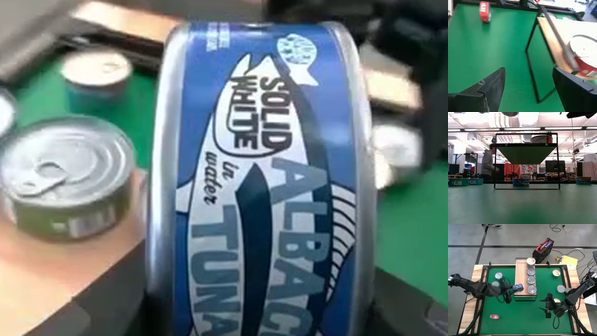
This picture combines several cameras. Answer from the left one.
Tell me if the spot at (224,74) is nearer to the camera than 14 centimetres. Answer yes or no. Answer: yes
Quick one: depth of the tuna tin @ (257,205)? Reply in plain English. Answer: Roughly 7.2 centimetres.
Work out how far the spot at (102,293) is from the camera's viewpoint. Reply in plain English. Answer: It's roughly 7.5 centimetres from the lens.
